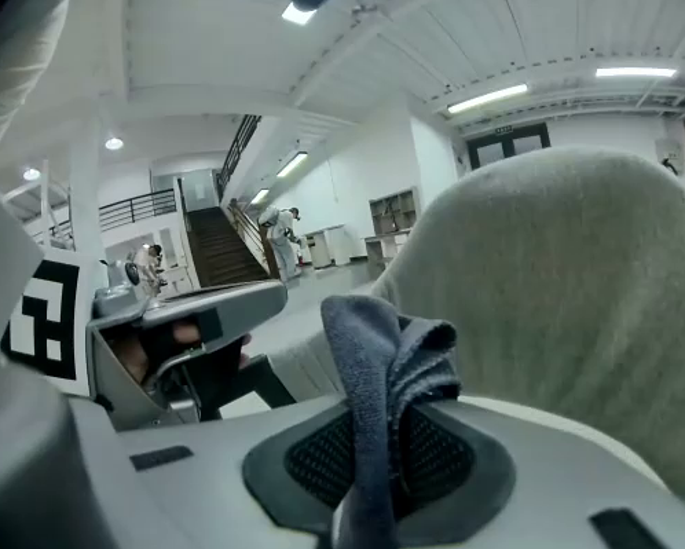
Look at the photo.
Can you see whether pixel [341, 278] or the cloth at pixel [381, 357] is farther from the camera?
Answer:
Pixel [341, 278]
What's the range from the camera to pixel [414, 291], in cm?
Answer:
22.6 cm
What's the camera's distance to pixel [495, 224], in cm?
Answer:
16.6 cm
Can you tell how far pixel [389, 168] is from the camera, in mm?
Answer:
2880 mm
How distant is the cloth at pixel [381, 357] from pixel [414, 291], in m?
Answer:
0.153 m
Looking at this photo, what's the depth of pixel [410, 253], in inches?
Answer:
9.1 in
